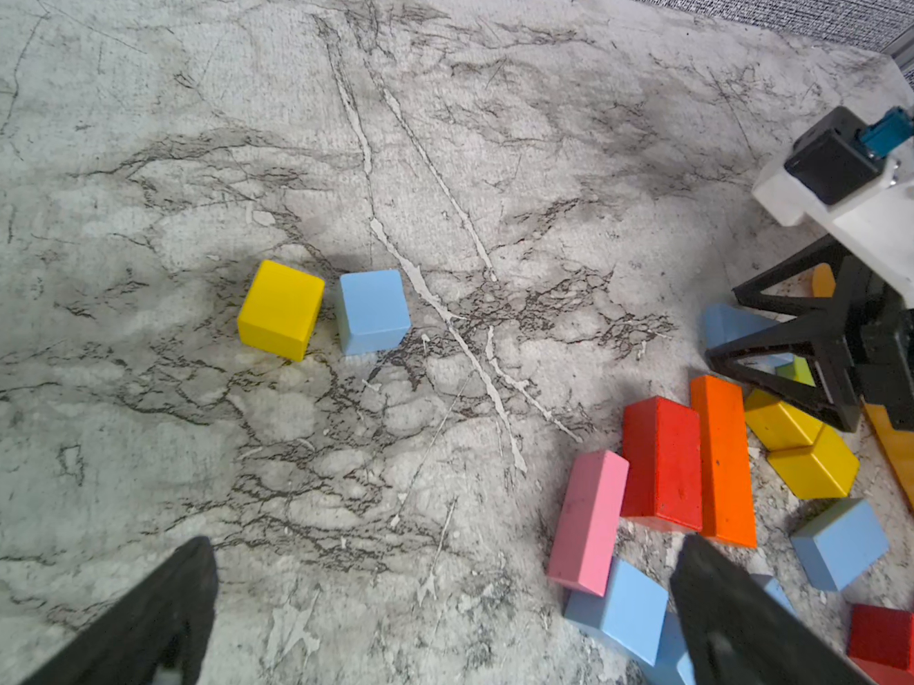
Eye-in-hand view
[INFO] the yellow cube at x=282, y=306 offset left or right: Left 67 millimeters
[INFO] end effector tip to the red block at x=660, y=429 distance: 186 millimeters
[INFO] the matte blue cube at x=369, y=302 lateral side: Left
[INFO] TCP to the matte blue cube at x=369, y=302 along tool axis: 128 millimeters
